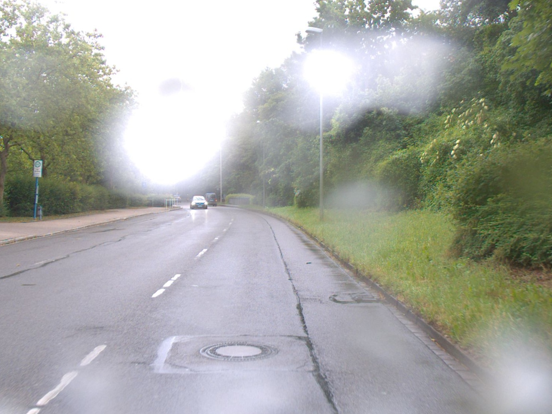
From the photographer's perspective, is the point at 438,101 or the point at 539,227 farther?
the point at 438,101

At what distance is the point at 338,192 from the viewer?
4316 cm

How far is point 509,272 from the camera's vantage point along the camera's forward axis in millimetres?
9166

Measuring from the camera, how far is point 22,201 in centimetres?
3938

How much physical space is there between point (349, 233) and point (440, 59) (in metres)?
30.5

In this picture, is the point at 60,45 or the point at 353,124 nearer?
the point at 60,45

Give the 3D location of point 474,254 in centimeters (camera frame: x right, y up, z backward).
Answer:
(357, -81, -1154)

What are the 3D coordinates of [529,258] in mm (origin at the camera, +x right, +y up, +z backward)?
(3815, -743, -9657)

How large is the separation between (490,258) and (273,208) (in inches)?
1862

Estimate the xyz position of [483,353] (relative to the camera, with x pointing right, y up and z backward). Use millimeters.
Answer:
(1914, -1282, -5932)

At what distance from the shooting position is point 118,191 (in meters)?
67.1

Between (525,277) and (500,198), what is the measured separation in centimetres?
273

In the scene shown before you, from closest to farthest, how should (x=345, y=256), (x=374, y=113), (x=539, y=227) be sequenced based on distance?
(x=539, y=227)
(x=345, y=256)
(x=374, y=113)

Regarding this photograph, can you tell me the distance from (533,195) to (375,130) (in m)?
30.0

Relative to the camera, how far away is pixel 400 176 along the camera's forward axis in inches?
1123

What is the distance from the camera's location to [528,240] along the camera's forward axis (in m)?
9.81

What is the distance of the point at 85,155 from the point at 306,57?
67.0 feet

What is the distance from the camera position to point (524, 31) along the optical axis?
333 inches

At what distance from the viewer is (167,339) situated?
717 centimetres

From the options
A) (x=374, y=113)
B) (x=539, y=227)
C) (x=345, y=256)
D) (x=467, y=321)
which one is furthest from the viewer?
(x=374, y=113)

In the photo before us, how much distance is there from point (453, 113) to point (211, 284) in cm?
2577

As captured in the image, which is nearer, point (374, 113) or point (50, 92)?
point (50, 92)

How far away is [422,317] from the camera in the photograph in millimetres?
8010
